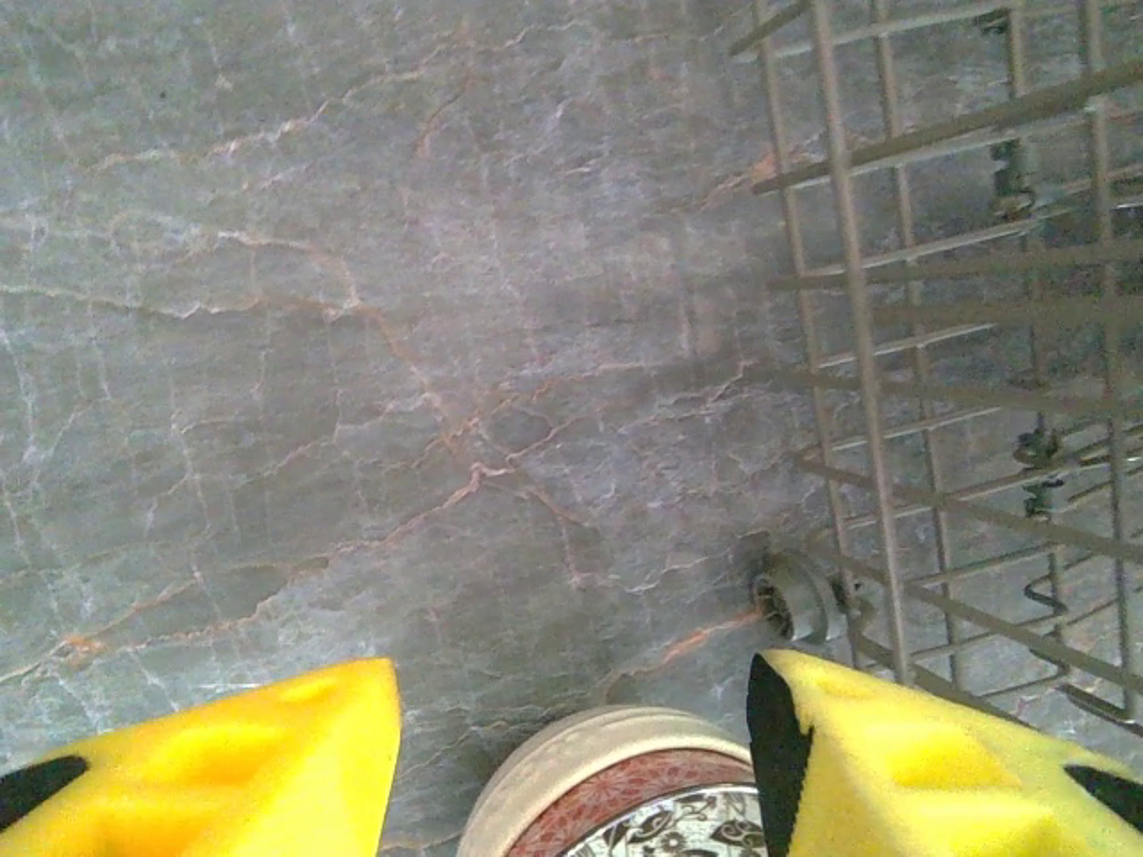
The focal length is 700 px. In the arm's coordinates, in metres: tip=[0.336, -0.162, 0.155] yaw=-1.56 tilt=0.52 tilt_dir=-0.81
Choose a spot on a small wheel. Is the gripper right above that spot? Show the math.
Small wheel: pixel (795, 599)
Spot straight below the gripper: (406, 497)
Offset right in the picture: about 0.130 m
Offset up in the picture: about -0.042 m
Picture right, in the arm's axes = (cos(yaw), sin(yaw)) = (cos(-1.56), sin(-1.56)) = (0.011, -1.000)
Picture up, in the arm's axes = (-sin(yaw), cos(yaw)) = (1.000, 0.011)
Move = offset right * picture right + offset up * picture up = 0.130 * (0.011, -1.000) + (-0.042) * (1.000, 0.011) = (-0.041, -0.130) m
Goal = tip + move = (0.336, -0.162) + (-0.041, -0.130) = (0.295, -0.292) m
Distance to move = sqrt((-0.041)^2 + (-0.130)^2) = 0.136 m
Lined up (within 0.02 m)? 0.136 >= 0.02, so no
